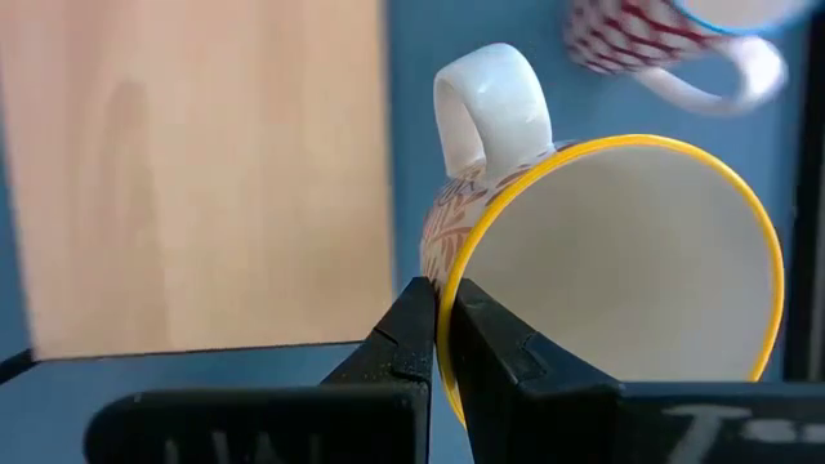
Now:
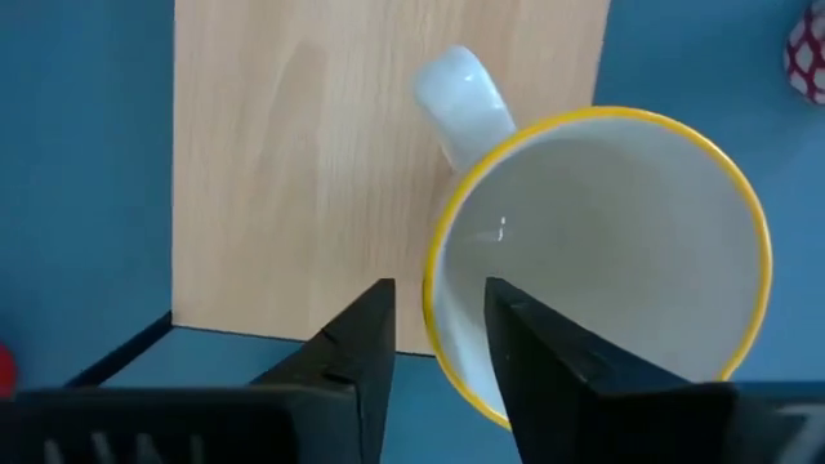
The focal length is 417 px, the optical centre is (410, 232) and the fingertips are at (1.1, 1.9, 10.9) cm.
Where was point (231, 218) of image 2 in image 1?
[82, 250]
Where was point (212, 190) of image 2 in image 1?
[59, 227]
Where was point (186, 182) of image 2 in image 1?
[32, 223]
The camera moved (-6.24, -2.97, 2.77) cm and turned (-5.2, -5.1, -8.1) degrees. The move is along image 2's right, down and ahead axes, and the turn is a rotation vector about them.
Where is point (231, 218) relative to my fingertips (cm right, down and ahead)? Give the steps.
Match in image 1: (82, 250)
Lens distortion: small
Without the rotation = (82, 250) rotated by (5.2, 5.1, 8.1) degrees = (140, 171)
Parallax in x = 140 - 231 = -91 px
Pixels from centre = 140 - 410 = -270 px
Depth = (focal length × move right - pixels from centre × move ahead) / parallax = (417 × (-6.24) - (-270) × 2.77) / (-91) = (-2602.08 - (-747.9)) / (-91) = -1854.18 / (-91) = 20.4 cm
Right of the camera = (x - centre x) × depth / focal length = (231 - 410) × 20.4 / 417 = -8.8 cm
Down from the camera = (y - centre y) × depth / focal length = (218 - 232) × 20.4 / 417 = -0.7 cm
From the fingertips = (right, down, depth) - fingertips = (-8.8, -0.7, 20.4) - (1.1, 1.9, 10.9) = (-9.9, -2.6, 9.5) cm
If I closed now, would that point be between the fingertips? no
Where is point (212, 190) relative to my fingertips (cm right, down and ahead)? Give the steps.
Match in image 1: (59, 227)
Lens distortion: small
Without the rotation = (59, 227) rotated by (5.2, 5.1, 8.1) degrees = (121, 146)
Parallax in x = 121 - 212 = -91 px
Pixels from centre = 121 - 410 = -289 px
Depth = (focal length × move right - pixels from centre × move ahead) / parallax = (417 × (-6.24) - (-289) × 2.77) / (-91) = (-2602.08 - (-800.53)) / (-91) = -1801.55 / (-91) = 19.8 cm
Right of the camera = (x - centre x) × depth / focal length = (212 - 410) × 19.8 / 417 = -9.4 cm
Down from the camera = (y - centre y) × depth / focal length = (190 - 232) × 19.8 / 417 = -2.0 cm
From the fingertips = (right, down, depth) - fingertips = (-9.4, -2.0, 19.8) - (1.1, 1.9, 10.9) = (-10.5, -3.9, 8.9) cm
If I closed now, would that point be between the fingertips? no
